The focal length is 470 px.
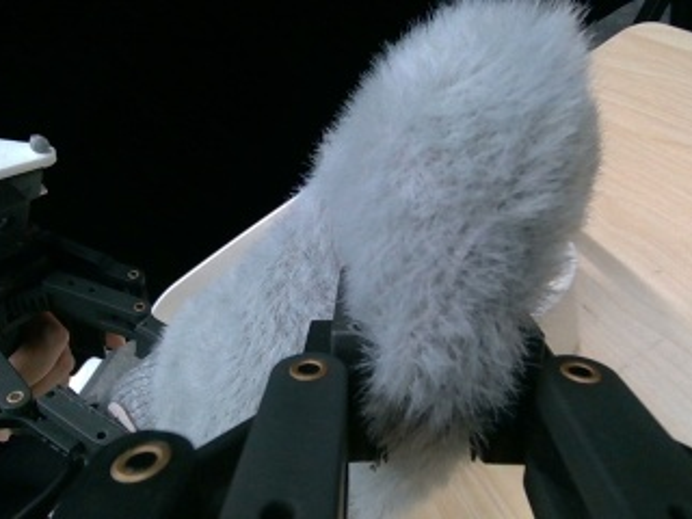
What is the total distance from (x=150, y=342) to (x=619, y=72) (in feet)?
1.506

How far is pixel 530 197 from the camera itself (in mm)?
65

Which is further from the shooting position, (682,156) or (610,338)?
(682,156)

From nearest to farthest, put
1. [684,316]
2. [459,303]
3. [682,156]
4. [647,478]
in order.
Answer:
[647,478], [459,303], [684,316], [682,156]

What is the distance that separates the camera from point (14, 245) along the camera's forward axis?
22.0cm

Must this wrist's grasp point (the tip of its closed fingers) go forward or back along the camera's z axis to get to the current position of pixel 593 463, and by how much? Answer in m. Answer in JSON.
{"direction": "back", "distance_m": 0.061}

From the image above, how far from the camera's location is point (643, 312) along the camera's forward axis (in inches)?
11.63

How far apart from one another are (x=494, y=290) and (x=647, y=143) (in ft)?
1.273

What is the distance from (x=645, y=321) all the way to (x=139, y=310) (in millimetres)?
297

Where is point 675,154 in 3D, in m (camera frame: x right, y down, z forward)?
(0.257, -0.082, 0.352)

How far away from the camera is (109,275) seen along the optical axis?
0.765 ft

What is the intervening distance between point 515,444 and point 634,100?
434mm

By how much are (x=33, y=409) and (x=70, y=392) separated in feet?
0.043

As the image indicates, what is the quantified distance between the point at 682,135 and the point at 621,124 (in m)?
0.048

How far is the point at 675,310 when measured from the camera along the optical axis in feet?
0.941

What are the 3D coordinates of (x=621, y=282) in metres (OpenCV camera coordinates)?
(0.190, 0.016, 0.314)

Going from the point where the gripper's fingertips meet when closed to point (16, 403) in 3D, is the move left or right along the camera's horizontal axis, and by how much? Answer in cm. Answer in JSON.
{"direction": "left", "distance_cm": 13.4}

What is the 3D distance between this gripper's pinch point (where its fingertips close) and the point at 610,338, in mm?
246

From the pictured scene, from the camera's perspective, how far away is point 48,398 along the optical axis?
178 millimetres

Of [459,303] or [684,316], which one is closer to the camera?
[459,303]

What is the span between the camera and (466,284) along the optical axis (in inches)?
2.65

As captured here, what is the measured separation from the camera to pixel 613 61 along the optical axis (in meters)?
0.441

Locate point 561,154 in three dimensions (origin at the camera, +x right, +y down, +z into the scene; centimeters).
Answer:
(3.0, -1.5, 6.5)

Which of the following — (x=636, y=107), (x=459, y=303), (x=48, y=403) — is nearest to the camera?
(x=459, y=303)

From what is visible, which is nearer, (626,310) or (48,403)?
(48,403)

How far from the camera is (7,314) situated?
0.699ft

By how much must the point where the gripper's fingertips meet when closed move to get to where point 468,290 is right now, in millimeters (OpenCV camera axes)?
(3, -2, -44)
